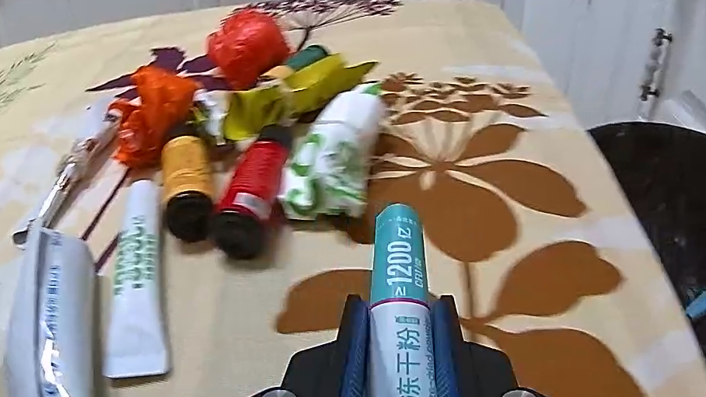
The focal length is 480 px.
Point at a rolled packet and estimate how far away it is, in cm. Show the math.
Location: (334, 158)
Endpoints: (295, 144), (370, 159)
Size in pixels = √((370 − 295)² + (159 − 144)²) = 76 px
Actual size ≈ 3.4 cm
Depth = focal length × actual size ÷ size in pixels = 480 × 3.4 ÷ 76 = 21.5 cm
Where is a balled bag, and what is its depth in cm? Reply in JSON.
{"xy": [245, 46], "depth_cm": 26.9}
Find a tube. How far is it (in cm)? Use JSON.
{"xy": [136, 290], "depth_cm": 15.6}
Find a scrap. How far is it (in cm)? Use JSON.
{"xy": [704, 304], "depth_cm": 37.6}
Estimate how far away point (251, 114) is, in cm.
22.7
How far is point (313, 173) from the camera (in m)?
0.190
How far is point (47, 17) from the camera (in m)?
1.018
